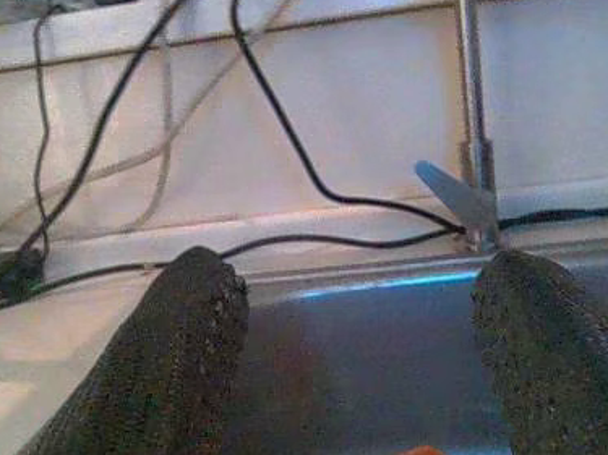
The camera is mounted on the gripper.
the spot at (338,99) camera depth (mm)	573
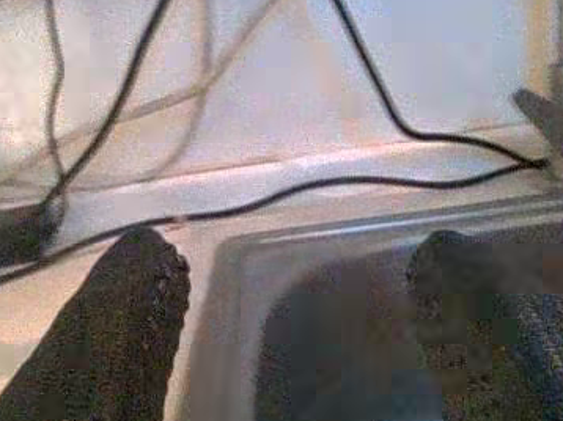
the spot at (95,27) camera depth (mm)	479
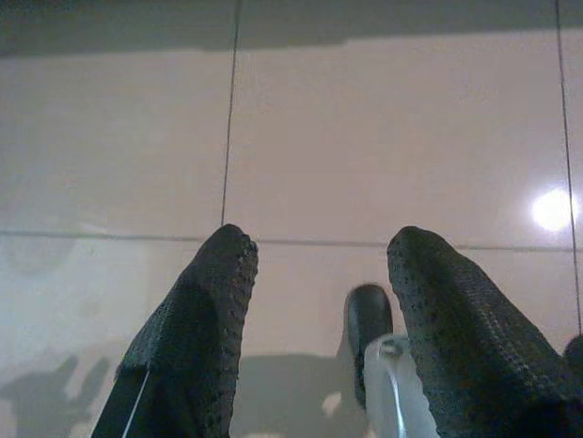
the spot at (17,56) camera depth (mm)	901
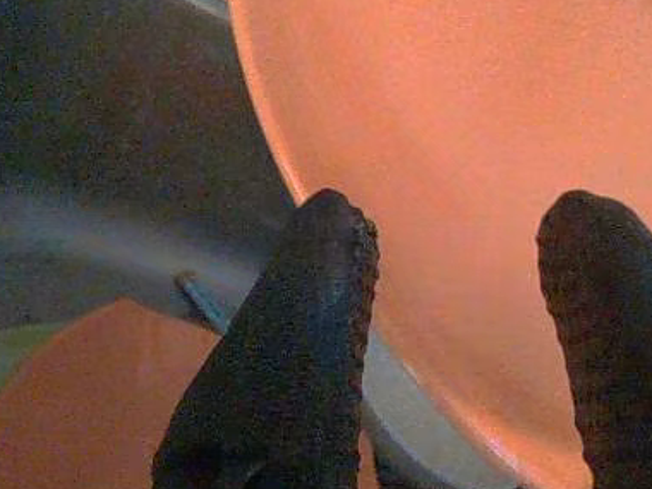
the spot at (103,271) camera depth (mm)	440
